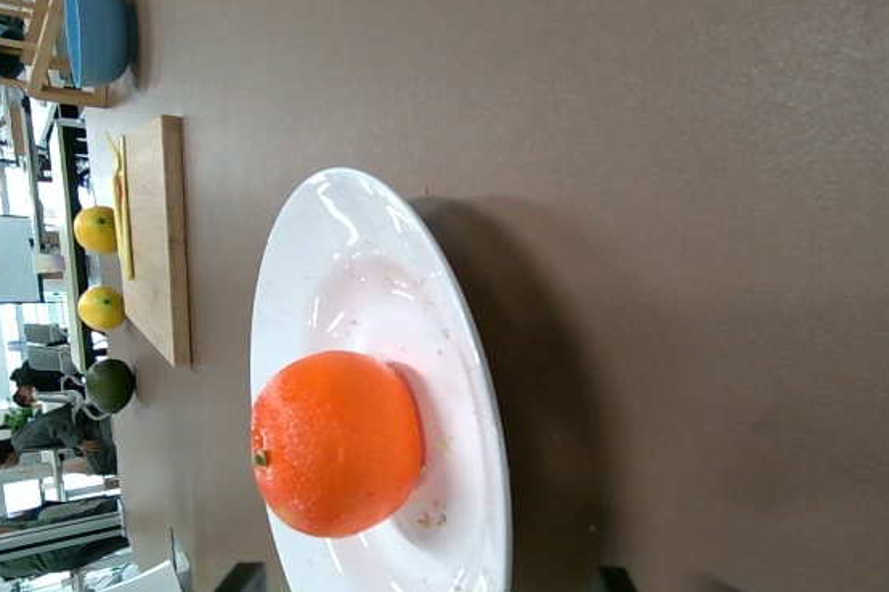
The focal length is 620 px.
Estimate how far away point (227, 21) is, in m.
0.43
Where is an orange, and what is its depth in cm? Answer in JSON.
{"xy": [337, 454], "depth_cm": 22.3}
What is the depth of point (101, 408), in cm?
95.6
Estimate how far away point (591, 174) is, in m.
0.18
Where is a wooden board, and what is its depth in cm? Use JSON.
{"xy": [156, 294], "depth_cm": 65.8}
